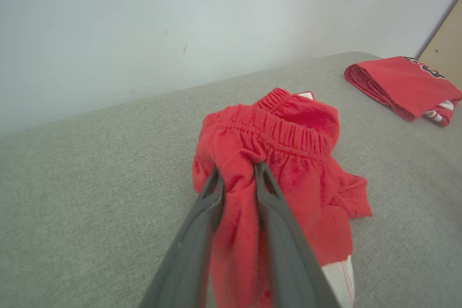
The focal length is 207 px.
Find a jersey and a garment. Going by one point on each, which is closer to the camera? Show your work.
Jersey: at (403, 83), depth ≈ 32.8 cm
Garment: at (287, 128), depth ≈ 11.9 cm
Comparison: 11.9 < 32.8
Answer: garment
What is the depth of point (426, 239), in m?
0.211
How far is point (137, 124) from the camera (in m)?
0.262
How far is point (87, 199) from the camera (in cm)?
18.3
